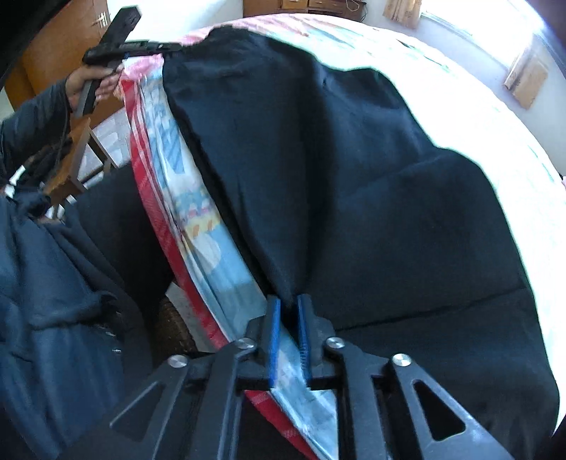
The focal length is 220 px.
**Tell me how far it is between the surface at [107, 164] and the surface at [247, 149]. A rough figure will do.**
97 cm.

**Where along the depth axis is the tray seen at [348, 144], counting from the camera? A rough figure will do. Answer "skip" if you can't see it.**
skip

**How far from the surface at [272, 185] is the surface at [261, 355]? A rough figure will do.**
12 cm.

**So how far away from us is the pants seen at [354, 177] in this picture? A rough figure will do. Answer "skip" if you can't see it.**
15 cm.

